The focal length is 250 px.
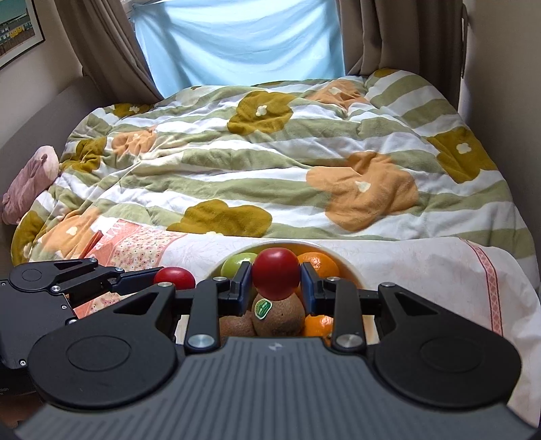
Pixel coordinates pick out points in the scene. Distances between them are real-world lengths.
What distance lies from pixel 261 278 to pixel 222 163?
0.672 metres

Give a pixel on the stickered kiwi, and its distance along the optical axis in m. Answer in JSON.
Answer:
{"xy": [279, 315], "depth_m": 0.196}

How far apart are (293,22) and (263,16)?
159 millimetres

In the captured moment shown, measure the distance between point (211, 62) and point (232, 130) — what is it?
2.383 ft

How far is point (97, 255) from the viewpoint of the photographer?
366 mm

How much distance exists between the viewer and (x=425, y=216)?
0.505 metres

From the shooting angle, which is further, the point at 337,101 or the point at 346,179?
the point at 337,101

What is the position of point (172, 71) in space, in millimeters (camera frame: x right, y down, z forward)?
(-630, -853, 1322)

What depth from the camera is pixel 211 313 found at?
7.2 centimetres

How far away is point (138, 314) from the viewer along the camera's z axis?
0.233ft

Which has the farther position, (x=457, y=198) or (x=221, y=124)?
(x=221, y=124)

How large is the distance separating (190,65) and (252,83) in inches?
15.96

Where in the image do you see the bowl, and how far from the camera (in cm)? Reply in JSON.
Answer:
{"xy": [350, 271], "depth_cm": 24.6}

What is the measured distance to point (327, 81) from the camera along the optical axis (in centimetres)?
104.2

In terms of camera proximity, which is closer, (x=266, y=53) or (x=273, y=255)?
(x=273, y=255)

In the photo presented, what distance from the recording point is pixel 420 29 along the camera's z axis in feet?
2.512

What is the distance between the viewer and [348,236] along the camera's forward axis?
52.9 cm

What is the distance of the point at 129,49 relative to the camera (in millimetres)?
1062

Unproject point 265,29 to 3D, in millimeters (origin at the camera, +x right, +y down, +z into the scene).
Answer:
(-43, -952, 1097)
